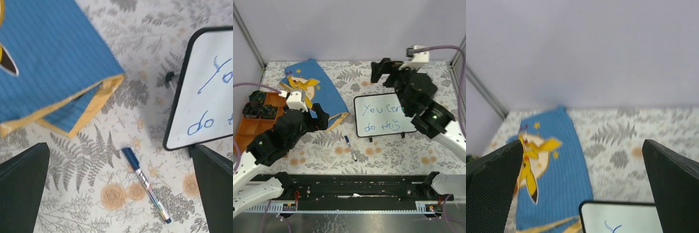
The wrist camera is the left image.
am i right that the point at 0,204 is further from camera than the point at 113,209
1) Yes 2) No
2) No
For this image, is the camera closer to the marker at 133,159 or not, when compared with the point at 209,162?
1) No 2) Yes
1) No
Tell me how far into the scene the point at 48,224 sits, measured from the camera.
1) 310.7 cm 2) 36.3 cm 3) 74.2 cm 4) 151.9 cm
2) 36.3 cm
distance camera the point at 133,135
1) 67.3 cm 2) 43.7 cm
2) 43.7 cm
